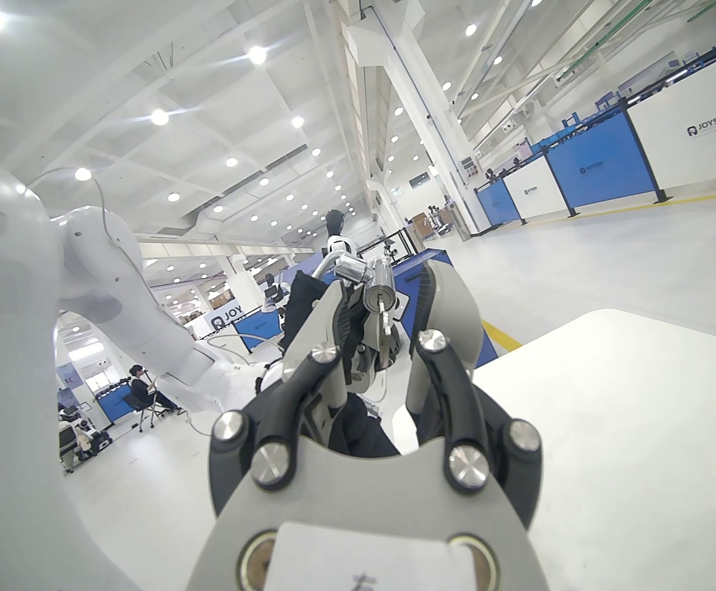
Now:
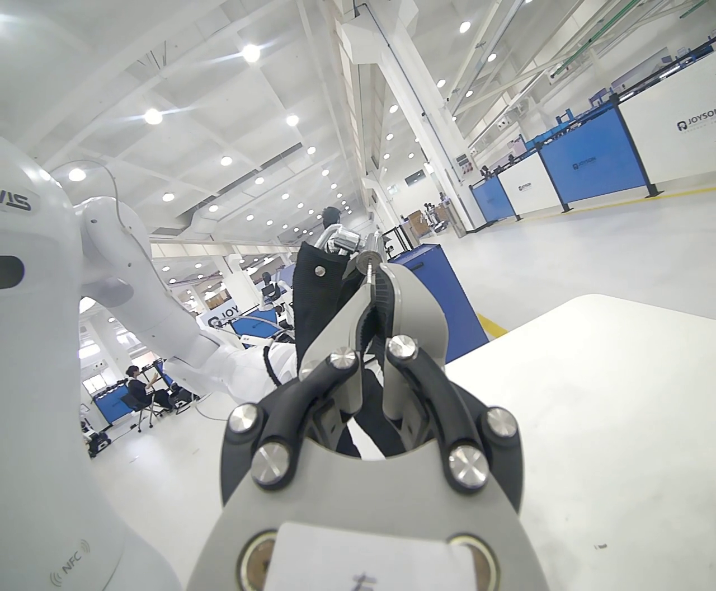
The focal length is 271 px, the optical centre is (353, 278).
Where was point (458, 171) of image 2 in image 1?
[463, 174]
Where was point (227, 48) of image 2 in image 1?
[234, 50]
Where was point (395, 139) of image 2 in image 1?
[399, 141]
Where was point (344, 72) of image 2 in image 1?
[349, 74]
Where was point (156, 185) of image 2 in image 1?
[162, 185]
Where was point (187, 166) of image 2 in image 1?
[192, 167]
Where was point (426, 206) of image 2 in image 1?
[430, 208]
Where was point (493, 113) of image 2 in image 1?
[498, 116]
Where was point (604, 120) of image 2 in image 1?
[611, 124]
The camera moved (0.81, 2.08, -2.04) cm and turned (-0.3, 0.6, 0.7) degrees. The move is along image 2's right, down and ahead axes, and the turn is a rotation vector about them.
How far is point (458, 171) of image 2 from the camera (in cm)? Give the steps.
In image 1: (463, 174)
Lens distortion: small
With the camera's turn undone = (463, 174) rotated by (0.3, -0.6, -0.7) degrees = (459, 171)
Shift in x = 459 - 458 = 1 px, too small to triangulate
Depth ≈ 414.7 cm
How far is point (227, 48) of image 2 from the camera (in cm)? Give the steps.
In image 1: (234, 50)
Lens distortion: too large to triangulate
Depth ≈ 309.5 cm
